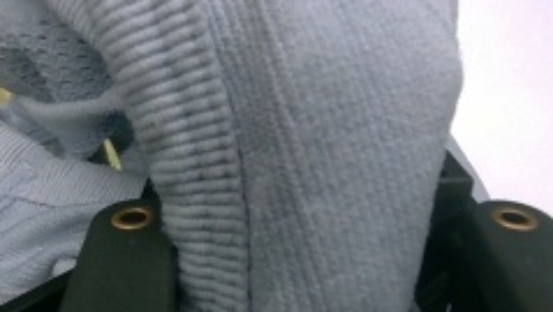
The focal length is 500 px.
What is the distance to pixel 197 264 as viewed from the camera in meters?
0.071

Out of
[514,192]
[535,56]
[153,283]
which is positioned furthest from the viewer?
[535,56]

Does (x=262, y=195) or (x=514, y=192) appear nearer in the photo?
(x=262, y=195)

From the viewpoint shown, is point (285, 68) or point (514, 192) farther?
point (514, 192)

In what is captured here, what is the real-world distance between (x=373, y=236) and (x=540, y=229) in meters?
0.025

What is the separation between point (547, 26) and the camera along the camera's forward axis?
1.199 ft

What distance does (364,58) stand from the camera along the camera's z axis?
7.2cm

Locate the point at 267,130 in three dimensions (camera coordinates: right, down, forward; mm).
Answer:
(-1, -3, 69)

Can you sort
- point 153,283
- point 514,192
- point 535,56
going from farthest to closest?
point 535,56 > point 514,192 > point 153,283

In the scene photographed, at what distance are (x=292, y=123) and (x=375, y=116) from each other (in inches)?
0.49

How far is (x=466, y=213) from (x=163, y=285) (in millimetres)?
48

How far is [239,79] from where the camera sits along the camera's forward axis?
6.9cm

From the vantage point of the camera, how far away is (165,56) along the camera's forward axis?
6.8cm

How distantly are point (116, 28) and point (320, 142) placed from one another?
0.032 m

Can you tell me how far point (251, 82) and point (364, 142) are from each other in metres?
0.018

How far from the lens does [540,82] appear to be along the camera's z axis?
0.332m

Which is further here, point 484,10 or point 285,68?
point 484,10

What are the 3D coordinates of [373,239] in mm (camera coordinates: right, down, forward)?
(14, 12, 72)

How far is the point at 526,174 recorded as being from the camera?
0.289 meters

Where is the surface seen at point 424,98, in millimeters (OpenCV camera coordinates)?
(22, -9, 76)

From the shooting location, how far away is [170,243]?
72mm

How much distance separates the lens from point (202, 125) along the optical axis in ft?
0.227

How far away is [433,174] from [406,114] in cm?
1.1
